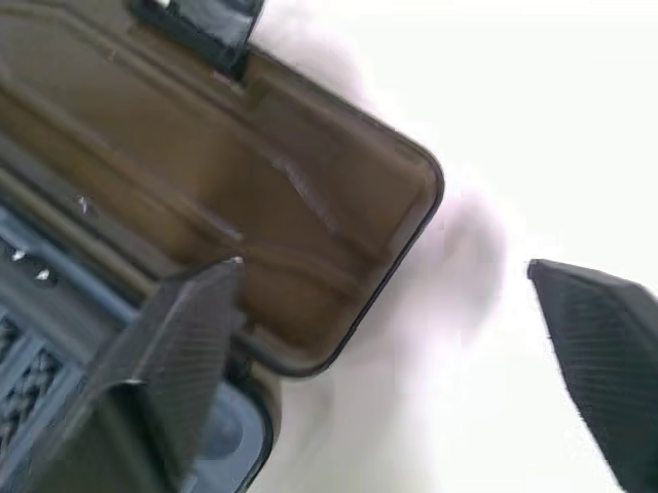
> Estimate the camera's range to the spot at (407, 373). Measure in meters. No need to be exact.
Judging by eye, the spot at (407, 373) is 0.13 meters from the camera.
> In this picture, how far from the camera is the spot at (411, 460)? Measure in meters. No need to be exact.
Looking through the camera, the spot at (411, 460) is about 0.13 meters away.
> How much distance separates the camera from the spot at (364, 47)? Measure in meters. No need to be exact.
The spot at (364, 47) has a depth from the camera of 0.14 meters.
